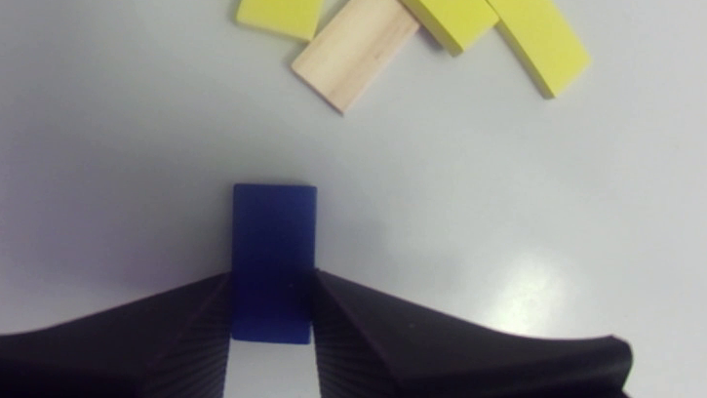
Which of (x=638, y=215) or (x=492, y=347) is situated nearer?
(x=492, y=347)

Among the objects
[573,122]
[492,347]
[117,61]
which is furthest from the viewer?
[573,122]

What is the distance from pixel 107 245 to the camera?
0.110 metres

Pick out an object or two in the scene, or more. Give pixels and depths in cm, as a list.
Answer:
- wood brick [353, 46]: 11.2 cm
- blue brick [274, 227]: 12.3 cm

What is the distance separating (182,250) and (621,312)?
0.481ft

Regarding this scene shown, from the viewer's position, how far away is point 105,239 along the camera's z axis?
0.110 m

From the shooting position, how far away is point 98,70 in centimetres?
10.7

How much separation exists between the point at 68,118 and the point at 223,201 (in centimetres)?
5.2

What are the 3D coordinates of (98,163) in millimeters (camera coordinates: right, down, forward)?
(-69, -9, 108)

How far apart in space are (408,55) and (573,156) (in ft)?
0.201

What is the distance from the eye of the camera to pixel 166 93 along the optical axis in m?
0.110

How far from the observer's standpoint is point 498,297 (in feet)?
0.415

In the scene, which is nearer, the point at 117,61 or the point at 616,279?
the point at 117,61

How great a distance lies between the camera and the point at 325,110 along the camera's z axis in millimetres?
116

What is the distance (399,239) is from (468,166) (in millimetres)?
28

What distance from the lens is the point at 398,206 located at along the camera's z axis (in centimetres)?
12.1

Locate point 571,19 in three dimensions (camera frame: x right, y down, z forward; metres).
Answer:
(0.074, -0.056, 0.126)

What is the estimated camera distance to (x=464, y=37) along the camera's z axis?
0.364 feet
